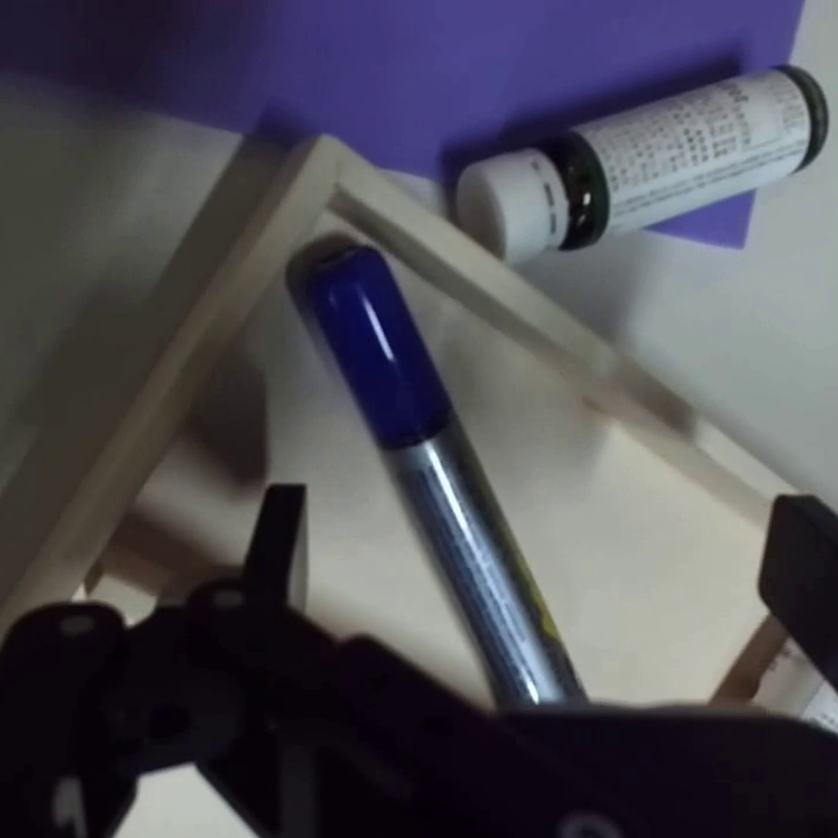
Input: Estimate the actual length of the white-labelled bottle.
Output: Somewhere around 0.081 metres.
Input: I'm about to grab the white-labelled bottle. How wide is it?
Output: Something like 0.023 metres.
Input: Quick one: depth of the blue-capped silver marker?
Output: Estimated at 0.176 metres.
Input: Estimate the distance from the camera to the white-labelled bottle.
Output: About 0.170 metres.
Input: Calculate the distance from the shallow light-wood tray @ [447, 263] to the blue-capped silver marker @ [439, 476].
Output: About 0.044 metres, straight-line.
